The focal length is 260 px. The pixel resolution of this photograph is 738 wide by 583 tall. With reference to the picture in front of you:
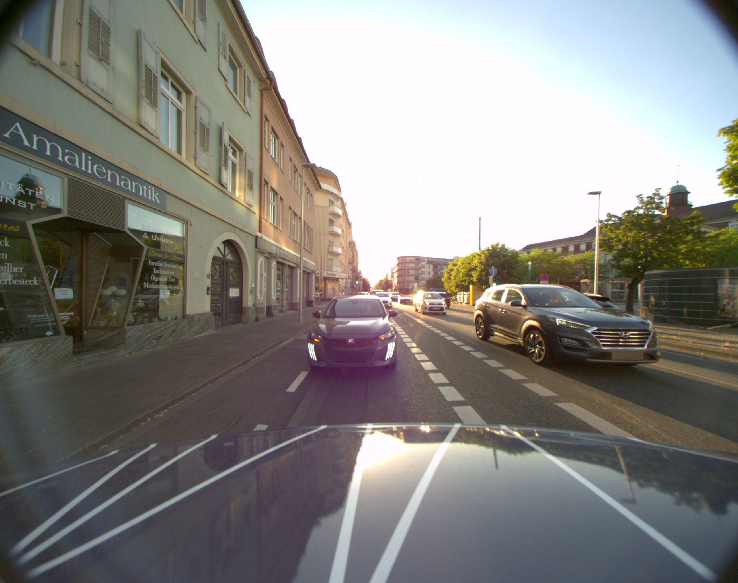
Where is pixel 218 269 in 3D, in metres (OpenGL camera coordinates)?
(-5.43, 0.89, -9.27)

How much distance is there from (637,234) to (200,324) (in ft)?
76.2

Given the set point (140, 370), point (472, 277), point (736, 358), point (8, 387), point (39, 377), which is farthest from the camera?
point (472, 277)

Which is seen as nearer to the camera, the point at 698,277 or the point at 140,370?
the point at 140,370

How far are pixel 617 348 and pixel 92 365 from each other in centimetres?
926

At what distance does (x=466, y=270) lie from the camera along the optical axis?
34.4 meters

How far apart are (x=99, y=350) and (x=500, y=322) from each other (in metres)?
8.90

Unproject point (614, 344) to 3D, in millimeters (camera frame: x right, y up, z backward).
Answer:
(4127, -847, -4387)

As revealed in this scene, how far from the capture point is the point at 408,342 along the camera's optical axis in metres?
8.41

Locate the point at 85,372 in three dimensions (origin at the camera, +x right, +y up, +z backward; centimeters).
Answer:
(-510, -140, -464)

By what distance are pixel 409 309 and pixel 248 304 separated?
14.6 metres

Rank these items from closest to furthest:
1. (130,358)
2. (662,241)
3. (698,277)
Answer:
(130,358) < (698,277) < (662,241)

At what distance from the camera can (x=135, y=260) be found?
18.8 feet

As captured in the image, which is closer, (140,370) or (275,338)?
(140,370)

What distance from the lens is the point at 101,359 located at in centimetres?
516

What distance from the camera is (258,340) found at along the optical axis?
805 cm

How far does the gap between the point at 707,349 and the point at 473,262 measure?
2465cm

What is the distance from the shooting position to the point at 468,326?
11.7 m

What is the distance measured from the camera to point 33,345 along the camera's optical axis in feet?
14.2

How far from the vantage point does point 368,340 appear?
4644 millimetres

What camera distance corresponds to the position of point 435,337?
9091mm

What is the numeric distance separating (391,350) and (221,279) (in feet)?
24.8

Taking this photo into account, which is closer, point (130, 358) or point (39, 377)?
point (39, 377)
